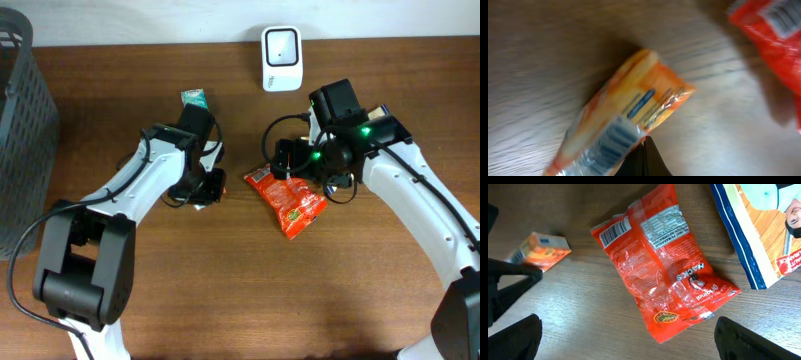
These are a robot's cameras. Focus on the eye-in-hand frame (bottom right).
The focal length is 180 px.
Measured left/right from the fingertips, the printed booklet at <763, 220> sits 11 cm right.
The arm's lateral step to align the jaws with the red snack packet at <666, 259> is 4 cm right.
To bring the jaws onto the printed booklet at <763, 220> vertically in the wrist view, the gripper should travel 4 cm up.
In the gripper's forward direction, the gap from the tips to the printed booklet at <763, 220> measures 7 cm.
